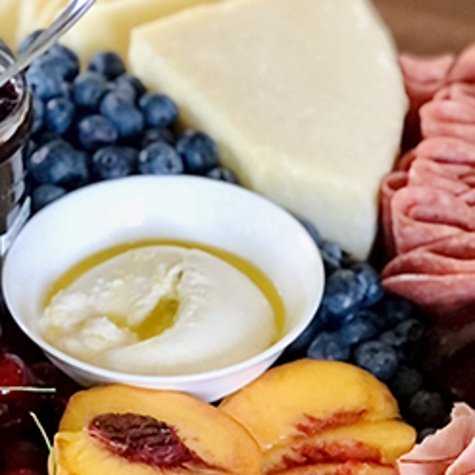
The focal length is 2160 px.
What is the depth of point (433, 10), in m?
1.020
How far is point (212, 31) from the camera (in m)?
0.882
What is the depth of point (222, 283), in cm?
80.4
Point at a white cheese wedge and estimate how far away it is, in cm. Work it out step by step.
Location: (291, 93)
Opposite edges: (191, 8), (379, 181)
Size in pixels = sqrt((379 - 191)^2 + (181 - 8)^2) = 255 px
Real size ≈ 10.3 cm
Depth = focal length * real size / size in pixels = 2160 * 10.3 / 255 = 87.2 cm
